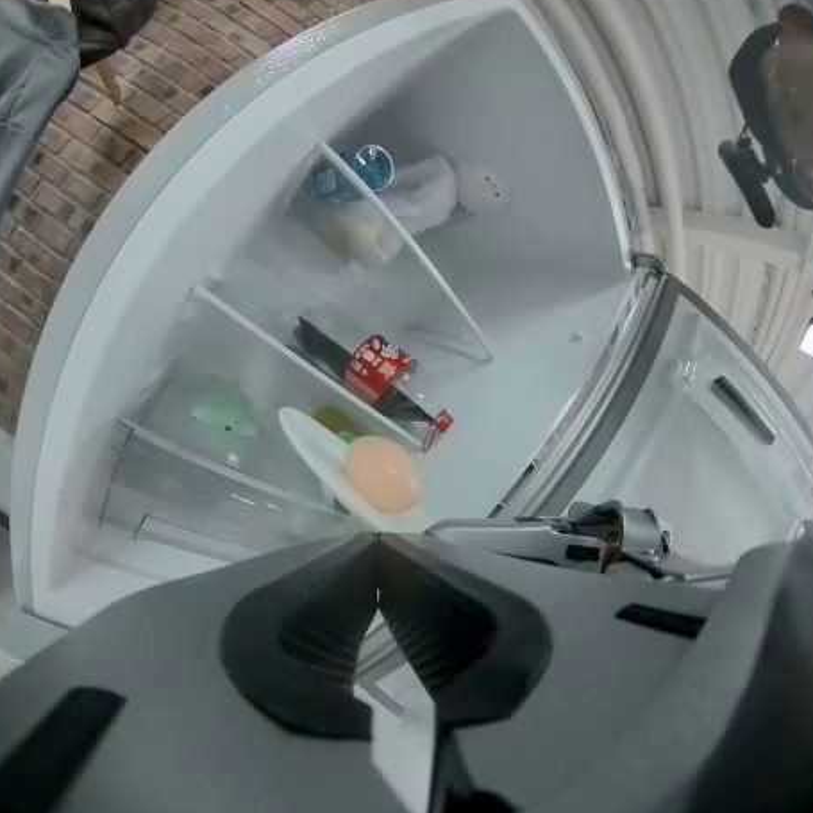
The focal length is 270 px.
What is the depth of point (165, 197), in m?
0.092
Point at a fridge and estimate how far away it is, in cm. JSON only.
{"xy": [583, 374], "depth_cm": 33.2}
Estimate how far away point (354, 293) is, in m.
0.579
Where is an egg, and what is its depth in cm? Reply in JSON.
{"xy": [379, 470], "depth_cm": 16.1}
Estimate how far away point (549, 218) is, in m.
0.338
